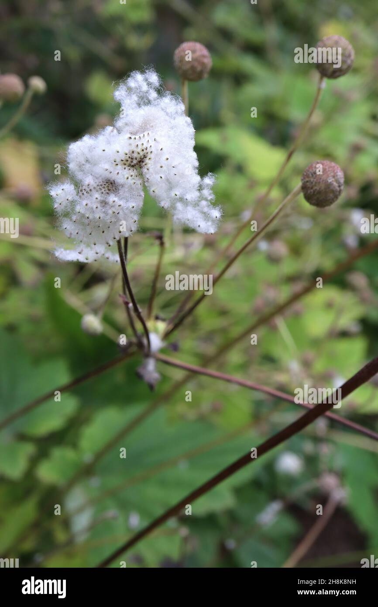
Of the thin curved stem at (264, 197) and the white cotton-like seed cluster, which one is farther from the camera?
thin curved stem
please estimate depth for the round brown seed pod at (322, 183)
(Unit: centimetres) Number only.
19.8
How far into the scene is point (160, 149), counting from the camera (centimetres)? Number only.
18.1
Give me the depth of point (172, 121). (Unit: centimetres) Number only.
18.4
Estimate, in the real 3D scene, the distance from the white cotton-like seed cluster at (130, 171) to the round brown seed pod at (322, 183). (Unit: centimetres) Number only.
4.9
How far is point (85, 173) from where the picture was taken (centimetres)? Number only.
18.3
